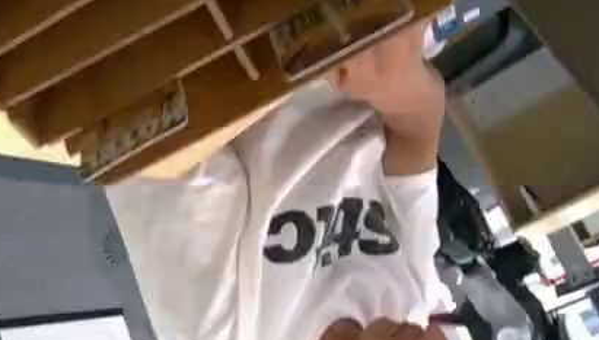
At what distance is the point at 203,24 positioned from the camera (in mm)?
286

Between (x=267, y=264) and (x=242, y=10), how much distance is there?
0.426m

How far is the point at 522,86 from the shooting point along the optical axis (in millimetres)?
2843

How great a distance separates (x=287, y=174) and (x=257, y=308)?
0.510 feet

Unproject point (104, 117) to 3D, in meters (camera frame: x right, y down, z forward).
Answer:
(-0.090, -0.024, 0.284)

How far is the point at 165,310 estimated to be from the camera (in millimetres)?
641

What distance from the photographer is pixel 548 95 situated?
2.776 meters

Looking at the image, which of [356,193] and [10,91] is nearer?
[10,91]

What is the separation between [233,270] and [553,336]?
1458mm

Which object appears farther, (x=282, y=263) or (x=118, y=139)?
(x=282, y=263)

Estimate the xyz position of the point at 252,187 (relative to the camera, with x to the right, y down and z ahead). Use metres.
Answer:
(-0.053, 0.020, 0.698)

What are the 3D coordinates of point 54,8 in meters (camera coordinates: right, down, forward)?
(-0.097, -0.064, 0.248)

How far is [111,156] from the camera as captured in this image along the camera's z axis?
0.263m

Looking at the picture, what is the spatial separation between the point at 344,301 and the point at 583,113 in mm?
2227

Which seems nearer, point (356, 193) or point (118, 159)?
point (118, 159)

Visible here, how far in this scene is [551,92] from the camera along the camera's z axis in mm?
2781

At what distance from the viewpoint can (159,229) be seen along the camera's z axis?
2.185 feet

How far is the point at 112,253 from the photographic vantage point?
60.97 inches

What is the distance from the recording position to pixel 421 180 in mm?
895

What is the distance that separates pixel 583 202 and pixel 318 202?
1.955m

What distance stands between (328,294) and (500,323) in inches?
43.51
